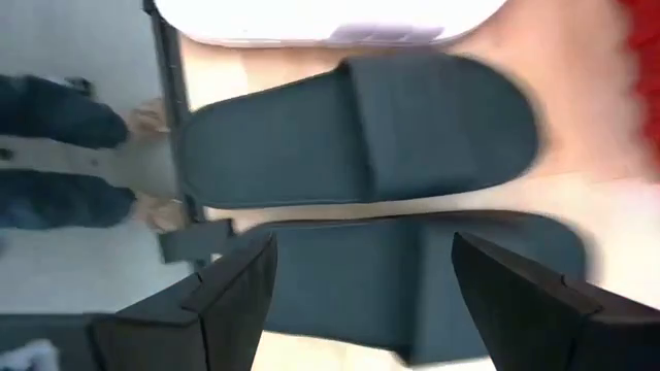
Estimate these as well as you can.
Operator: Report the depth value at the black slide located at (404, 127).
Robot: ~20.5 cm
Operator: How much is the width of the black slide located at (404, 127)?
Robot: ~9.0 cm
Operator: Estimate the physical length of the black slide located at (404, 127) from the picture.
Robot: ~23.9 cm
